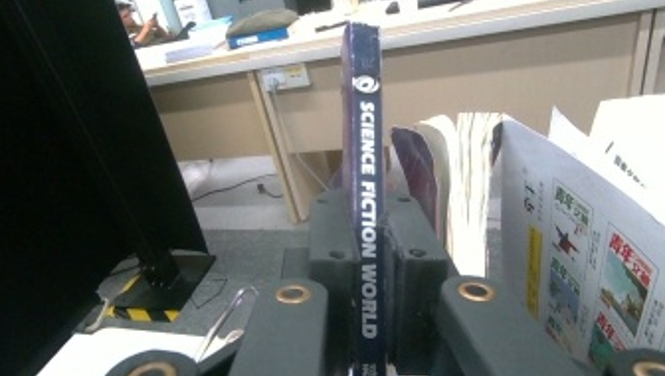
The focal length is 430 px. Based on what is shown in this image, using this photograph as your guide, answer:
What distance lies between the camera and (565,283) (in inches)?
7.15

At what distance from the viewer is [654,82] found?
1236 millimetres

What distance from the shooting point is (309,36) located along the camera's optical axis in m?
1.492

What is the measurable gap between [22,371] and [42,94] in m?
0.851

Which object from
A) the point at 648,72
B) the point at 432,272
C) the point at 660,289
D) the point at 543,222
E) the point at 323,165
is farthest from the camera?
the point at 323,165

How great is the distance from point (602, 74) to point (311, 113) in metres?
0.916

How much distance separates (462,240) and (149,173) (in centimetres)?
143.0

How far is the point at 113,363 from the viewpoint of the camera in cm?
47.6

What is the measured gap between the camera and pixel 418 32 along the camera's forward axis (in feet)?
4.296

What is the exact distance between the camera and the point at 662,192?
14.1 cm

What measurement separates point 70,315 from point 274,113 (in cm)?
99.7

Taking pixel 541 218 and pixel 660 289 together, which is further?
pixel 541 218

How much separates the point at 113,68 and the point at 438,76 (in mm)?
981

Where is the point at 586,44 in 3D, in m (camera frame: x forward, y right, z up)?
(1.226, 0.712, 0.402)

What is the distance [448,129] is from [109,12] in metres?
1.245

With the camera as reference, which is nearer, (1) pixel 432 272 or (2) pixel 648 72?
(1) pixel 432 272

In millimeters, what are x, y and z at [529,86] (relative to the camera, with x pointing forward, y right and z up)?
(1326, 598, 310)

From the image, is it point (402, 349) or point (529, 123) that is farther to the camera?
point (529, 123)

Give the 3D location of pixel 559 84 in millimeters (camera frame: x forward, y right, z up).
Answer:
(1303, 675, 310)

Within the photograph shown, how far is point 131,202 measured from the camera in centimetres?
145.5

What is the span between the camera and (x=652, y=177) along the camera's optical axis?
14.9 centimetres

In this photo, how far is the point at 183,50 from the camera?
1660mm

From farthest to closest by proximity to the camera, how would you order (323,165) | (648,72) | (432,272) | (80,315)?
(323,165) > (80,315) > (648,72) > (432,272)
